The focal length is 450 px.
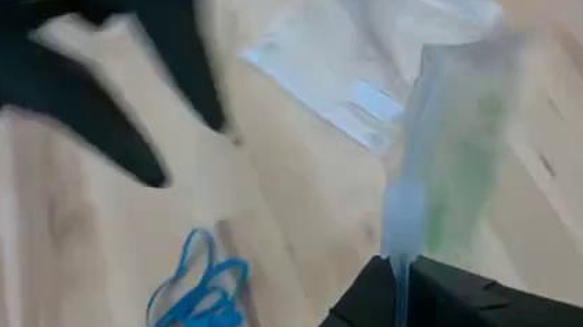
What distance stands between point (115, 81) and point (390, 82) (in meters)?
0.254

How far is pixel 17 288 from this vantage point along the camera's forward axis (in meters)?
0.375

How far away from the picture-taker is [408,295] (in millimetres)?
78

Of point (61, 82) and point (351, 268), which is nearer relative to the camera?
point (61, 82)

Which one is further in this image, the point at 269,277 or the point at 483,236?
the point at 269,277

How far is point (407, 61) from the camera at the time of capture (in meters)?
0.353

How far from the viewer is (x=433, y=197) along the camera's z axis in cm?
30.1

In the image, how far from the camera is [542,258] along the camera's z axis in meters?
0.262

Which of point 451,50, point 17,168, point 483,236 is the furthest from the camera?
point 17,168

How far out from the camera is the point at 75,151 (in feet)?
1.373

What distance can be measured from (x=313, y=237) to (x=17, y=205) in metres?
0.266

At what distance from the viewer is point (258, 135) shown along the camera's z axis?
36.7 centimetres

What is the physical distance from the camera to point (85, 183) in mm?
400

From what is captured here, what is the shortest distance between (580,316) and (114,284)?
0.348 meters

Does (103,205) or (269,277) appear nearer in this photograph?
(269,277)

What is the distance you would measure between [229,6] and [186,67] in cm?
33.1

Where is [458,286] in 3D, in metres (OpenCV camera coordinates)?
(0.029, 0.022, 0.075)

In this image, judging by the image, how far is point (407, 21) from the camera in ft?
1.210

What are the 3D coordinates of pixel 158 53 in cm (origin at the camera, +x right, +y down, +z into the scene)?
(-3.6, -3.0, 13.3)

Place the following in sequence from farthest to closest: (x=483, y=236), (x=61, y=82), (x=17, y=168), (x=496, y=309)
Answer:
1. (x=17, y=168)
2. (x=483, y=236)
3. (x=61, y=82)
4. (x=496, y=309)

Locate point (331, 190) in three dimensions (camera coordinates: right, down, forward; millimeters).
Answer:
(30, 20, 328)

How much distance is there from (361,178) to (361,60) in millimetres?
104

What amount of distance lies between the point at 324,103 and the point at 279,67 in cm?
5.6
